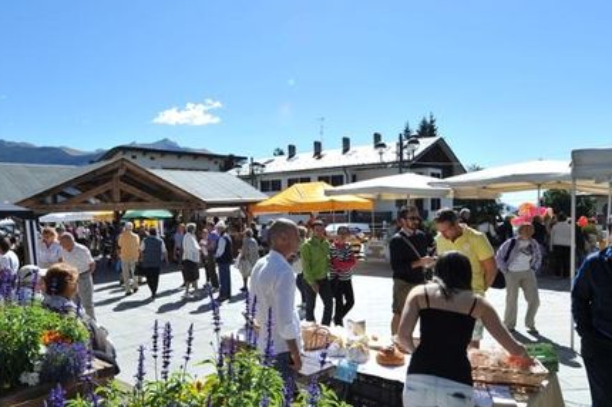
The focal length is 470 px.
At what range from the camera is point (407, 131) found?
177 feet

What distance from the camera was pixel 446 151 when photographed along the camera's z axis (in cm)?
4423

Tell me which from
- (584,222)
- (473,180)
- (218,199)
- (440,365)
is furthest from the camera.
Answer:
(218,199)

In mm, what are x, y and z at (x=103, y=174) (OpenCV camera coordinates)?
(-6880, -988, 15448)

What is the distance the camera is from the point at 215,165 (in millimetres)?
56395

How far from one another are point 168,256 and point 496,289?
1191 cm

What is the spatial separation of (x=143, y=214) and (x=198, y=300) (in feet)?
36.0

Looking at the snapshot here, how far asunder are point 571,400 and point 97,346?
4517 millimetres

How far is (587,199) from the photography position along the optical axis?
101 feet

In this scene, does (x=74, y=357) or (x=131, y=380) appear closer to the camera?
(x=74, y=357)

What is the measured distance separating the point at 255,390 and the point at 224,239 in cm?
826

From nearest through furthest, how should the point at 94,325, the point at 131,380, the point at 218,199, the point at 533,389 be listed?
the point at 533,389, the point at 94,325, the point at 131,380, the point at 218,199

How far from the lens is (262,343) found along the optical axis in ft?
10.2

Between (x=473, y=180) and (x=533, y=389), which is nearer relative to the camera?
(x=533, y=389)

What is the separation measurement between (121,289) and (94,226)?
12548 millimetres

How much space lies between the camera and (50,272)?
4.08 meters

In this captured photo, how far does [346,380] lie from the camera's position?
334 centimetres

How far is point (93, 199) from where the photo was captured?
16.0 meters

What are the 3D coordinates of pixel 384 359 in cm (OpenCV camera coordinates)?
(58, 117, 355)

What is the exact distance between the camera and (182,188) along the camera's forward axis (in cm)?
1767

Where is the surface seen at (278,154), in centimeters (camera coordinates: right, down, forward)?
(-382, -628, 6217)

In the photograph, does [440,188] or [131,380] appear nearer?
[131,380]

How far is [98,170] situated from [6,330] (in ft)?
43.7
